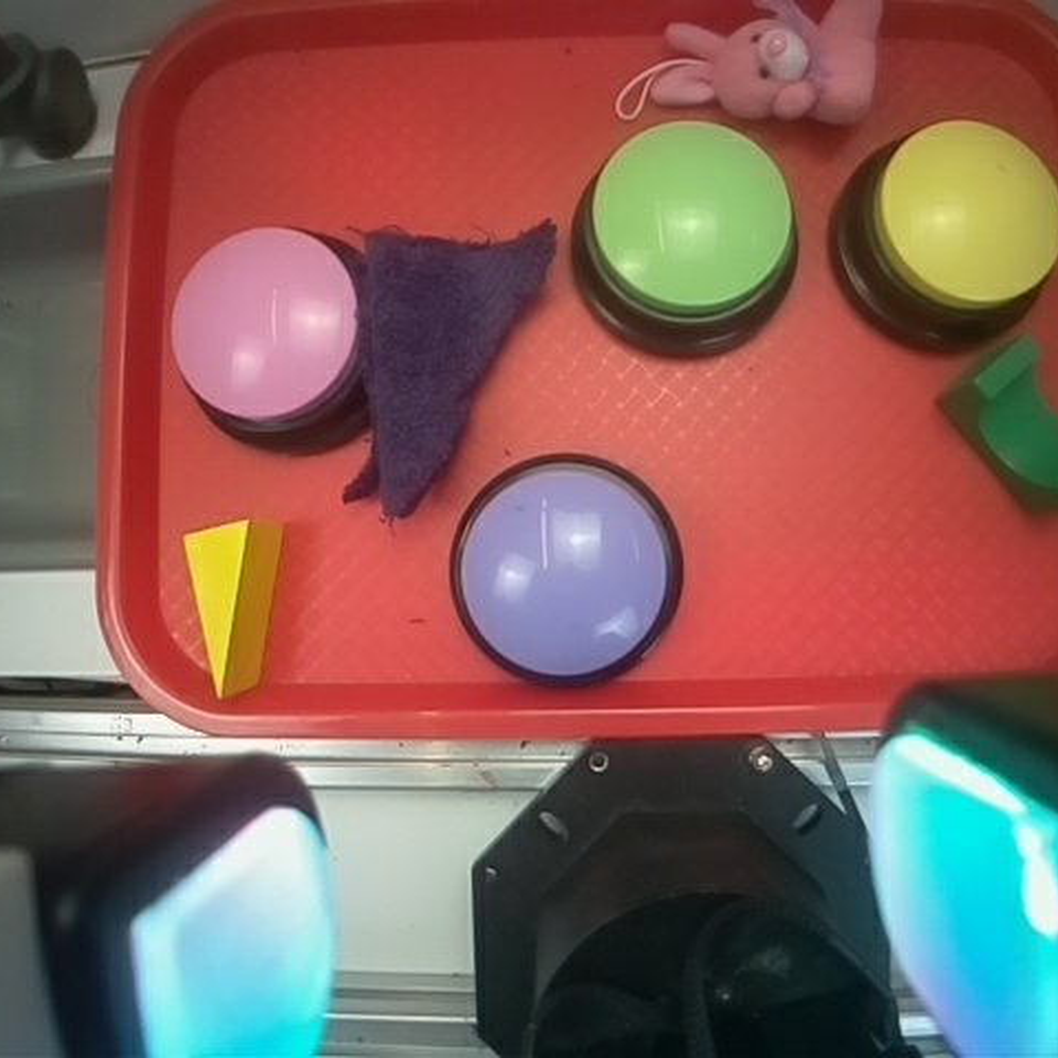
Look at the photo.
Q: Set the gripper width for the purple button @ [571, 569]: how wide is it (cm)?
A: about 7.9 centimetres
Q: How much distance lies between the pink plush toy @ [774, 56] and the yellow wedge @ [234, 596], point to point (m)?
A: about 0.278 metres
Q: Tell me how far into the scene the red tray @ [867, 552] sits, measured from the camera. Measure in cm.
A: about 28.6 centimetres
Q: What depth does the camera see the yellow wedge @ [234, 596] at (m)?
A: about 0.257 metres
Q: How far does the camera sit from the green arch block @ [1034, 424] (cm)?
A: about 27.8 centimetres
